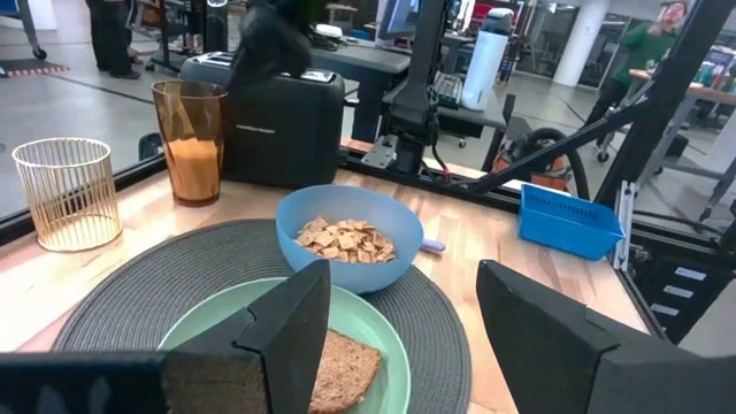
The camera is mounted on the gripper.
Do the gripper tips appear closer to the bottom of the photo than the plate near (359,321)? nope
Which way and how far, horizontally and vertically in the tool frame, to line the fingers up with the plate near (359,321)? left: 22mm, then down: 167mm
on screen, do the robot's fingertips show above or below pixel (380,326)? above
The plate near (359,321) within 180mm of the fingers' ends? nope
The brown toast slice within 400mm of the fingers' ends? yep
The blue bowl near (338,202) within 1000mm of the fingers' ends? yep
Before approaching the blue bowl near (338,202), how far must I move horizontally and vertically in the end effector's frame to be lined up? left: 56mm, then down: 108mm
